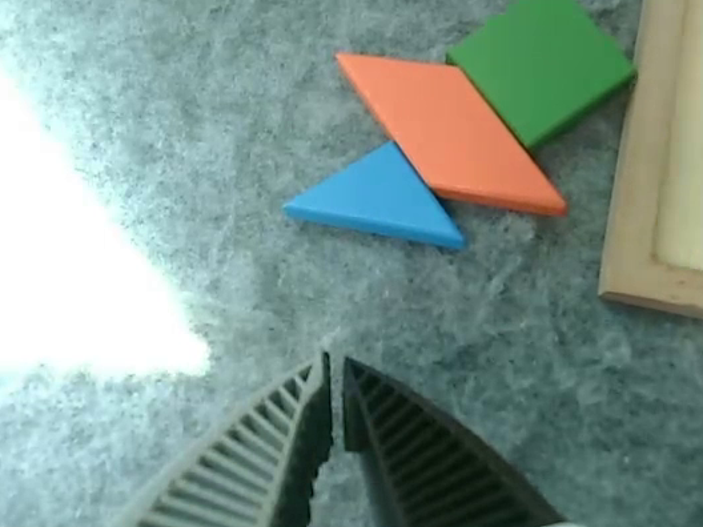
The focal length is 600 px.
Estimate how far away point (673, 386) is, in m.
0.136
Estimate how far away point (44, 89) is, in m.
0.158
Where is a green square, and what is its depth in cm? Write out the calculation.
Position in the image: (542, 59)
Edges: (488, 103), (594, 22)
Size in pixels = √((594 - 488)² + (103 - 22)²) = 133 px
Real size ≈ 3.2 cm
Distance = focal length × real size / size in pixels = 600 × 3.2 / 133 = 14.4 cm
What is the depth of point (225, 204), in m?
0.148
